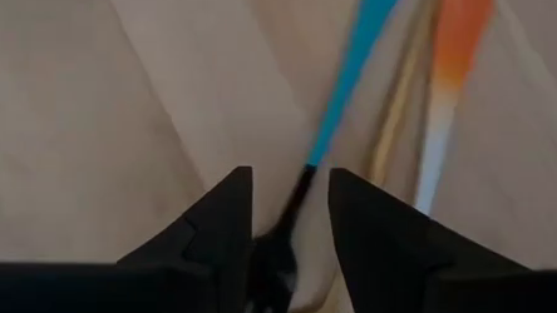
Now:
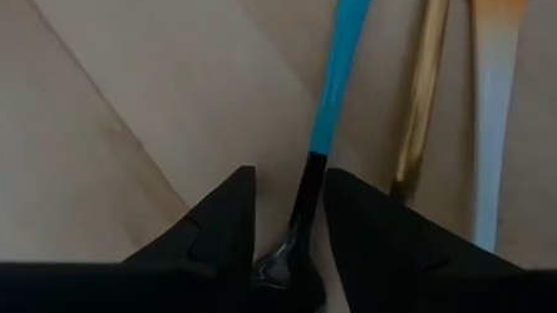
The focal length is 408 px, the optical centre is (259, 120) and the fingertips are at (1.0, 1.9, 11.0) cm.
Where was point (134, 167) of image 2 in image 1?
[170, 154]
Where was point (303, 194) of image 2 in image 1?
[297, 194]
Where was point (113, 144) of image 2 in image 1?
[157, 135]
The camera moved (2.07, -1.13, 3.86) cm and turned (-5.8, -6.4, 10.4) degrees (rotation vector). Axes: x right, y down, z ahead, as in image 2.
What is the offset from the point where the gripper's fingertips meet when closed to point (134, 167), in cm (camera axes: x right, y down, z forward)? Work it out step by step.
In image 1: (170, 154)
Lens distortion: small
Corrected for the turn = (170, 154) rotated by (5.8, 6.4, -10.4) degrees = (221, 124)
Disparity in x = 221 - 134 = 87 px
Pixels from centre = 221 - 259 = -38 px
Depth = (focal length × move right - pixels from centre × move ahead) / disparity = (408 × 2.07 - (-38) × 3.86) / 87 = (844.56 - (-146.68)) / 87 = 991.24 / 87 = 11.4 cm
Right of the camera = (x - centre x) × depth / focal length = (134 - 259) × 11.4 / 408 = -3.5 cm
Down from the camera = (y - centre y) × depth / focal length = (167 - 120) × 11.4 / 408 = 1.3 cm
Offset = (right, down, depth) - fingertips = (-3.5, 1.3, 11.4) - (1.0, 1.9, 11.0) = (-4.5, -0.6, 0.4) cm
Between the fingers? maybe
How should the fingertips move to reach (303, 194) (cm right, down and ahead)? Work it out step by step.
In image 1: (297, 194)
Lens distortion: small
Corrected for the turn = (297, 194) rotated by (5.8, 6.4, -10.4) degrees = (352, 141)
Disparity in y = 141 - 194 = -53 px
Pixels from centre = 141 - 120 = 21 px
Depth = (focal length × move down - pixels from centre × move ahead) / disparity = (408 × (-1.13) - 21 × 3.86) / (-53) = (-461.04 - 81.06) / (-53) = -542.1 / (-53) = 10.2 cm
Right of the camera = (x - centre x) × depth / focal length = (303 - 259) × 10.2 / 408 = 1.1 cm
Down from the camera = (y - centre y) × depth / focal length = (194 - 120) × 10.2 / 408 = 1.8 cm
Offset = (right, down, depth) - fingertips = (1.1, 1.8, 10.2) - (1.0, 1.9, 11.0) = (0.1, -0.1, -0.8) cm
Between the fingers? yes
